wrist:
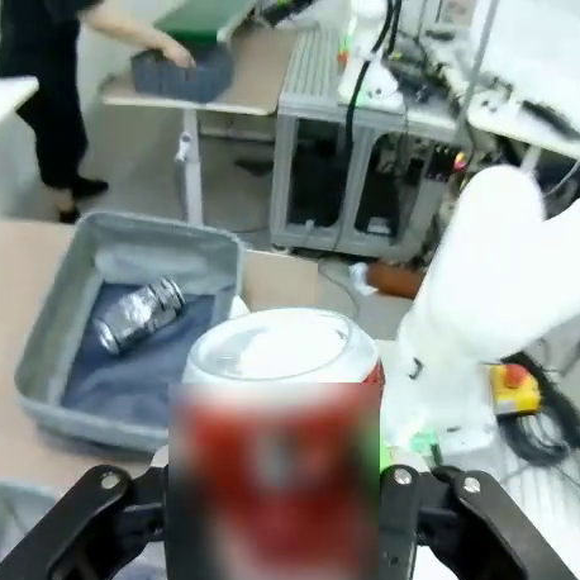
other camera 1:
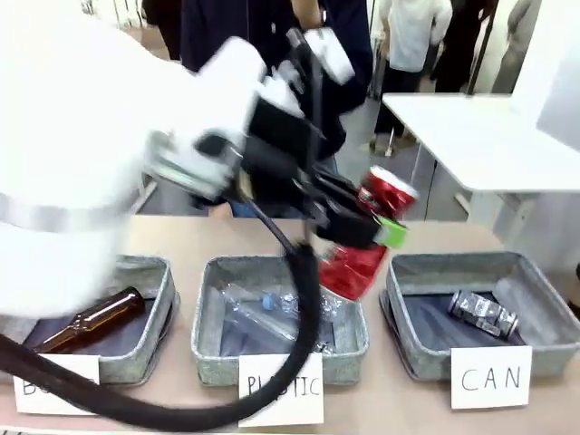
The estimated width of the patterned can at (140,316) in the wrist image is 2.3 inches.
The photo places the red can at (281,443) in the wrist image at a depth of 3.5 inches.
